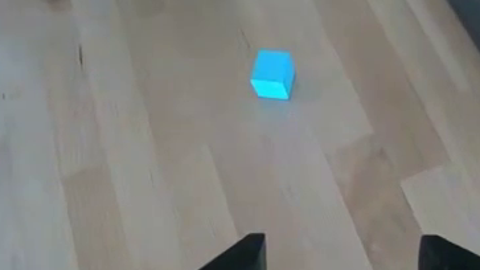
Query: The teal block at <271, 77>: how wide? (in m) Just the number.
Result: 0.036
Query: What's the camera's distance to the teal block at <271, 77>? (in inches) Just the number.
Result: 14.5
